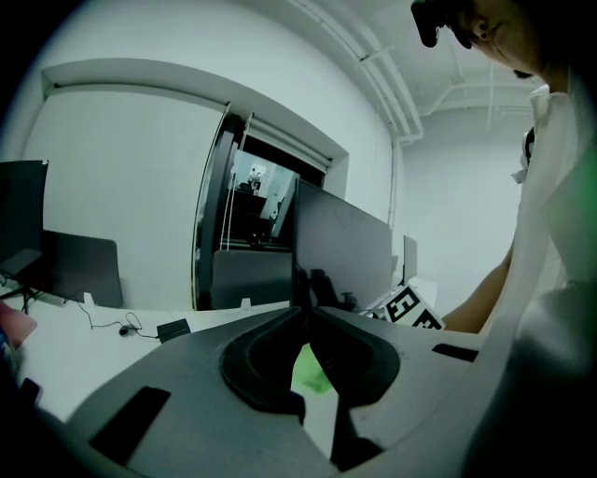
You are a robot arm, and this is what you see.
Quick one: the spot at pixel (355, 131) or the spot at pixel (178, 240), which is farther out from the camera?
spot at pixel (355, 131)

Please report the distance between the lens and the spot at pixel (377, 188). Use mm. No need to be exact. Just the number.
1361

Find the real distance, not the image one, between the spot at pixel (355, 131) and the spot at pixel (377, 188). Use mm. No need to be exact. Just the number.
625

distance from camera to the spot at pixel (369, 271), in mm? No need to be exact. Just the number.
443

